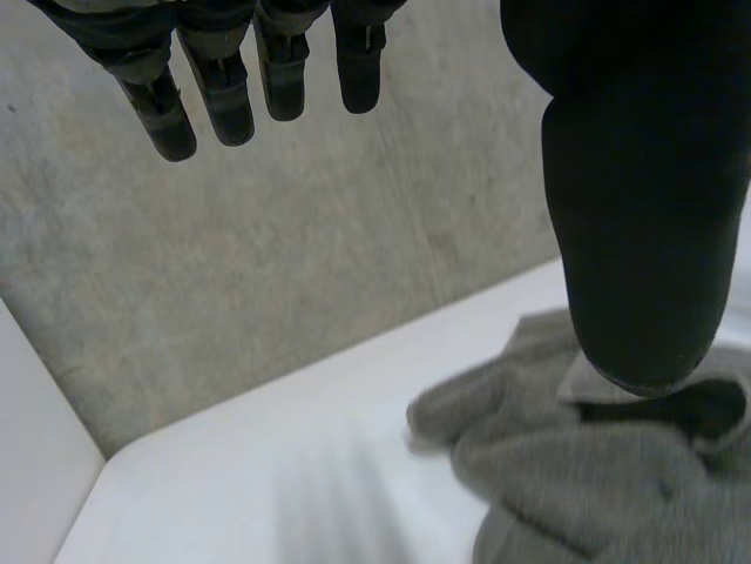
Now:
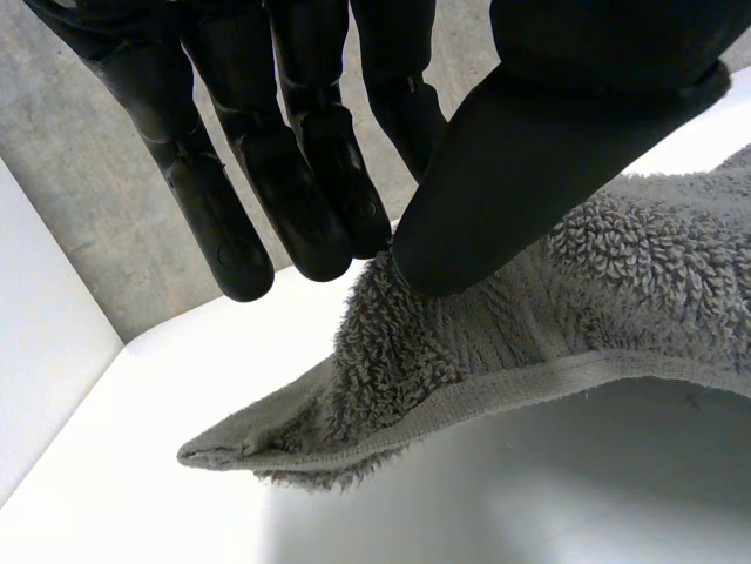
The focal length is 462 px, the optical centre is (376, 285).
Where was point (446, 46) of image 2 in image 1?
[410, 194]
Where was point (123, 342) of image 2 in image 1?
[105, 457]
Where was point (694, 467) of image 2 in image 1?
out of view
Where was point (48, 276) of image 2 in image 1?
[39, 409]
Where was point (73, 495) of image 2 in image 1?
out of view
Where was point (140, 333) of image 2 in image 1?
[121, 446]
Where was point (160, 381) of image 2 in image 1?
[141, 525]
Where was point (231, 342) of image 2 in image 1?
[208, 486]
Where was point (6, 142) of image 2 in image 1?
[6, 281]
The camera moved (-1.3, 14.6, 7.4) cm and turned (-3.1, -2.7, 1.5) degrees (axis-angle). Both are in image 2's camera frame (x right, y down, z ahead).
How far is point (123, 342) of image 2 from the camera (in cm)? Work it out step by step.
In image 1: (105, 457)
Lens distortion: small
Corrected for the turn = (105, 457) rotated by (3.1, 2.7, -1.5) degrees = (142, 432)
Disparity in y = 432 − 342 = 90 px
Pixels from centre = 432 − 285 = 147 px
Depth = (focal length × move down − pixels from centre × move ahead) ÷ disparity = (462 × 14.6 − 147 × 7.4) ÷ 90 = (6745.2 − 1087.8) ÷ 90 = 5657.4 ÷ 90 = 62.9 cm
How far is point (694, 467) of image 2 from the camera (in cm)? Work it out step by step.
In image 1: out of view, so can't triangulate
Depth by eye ≈ 16.0 cm
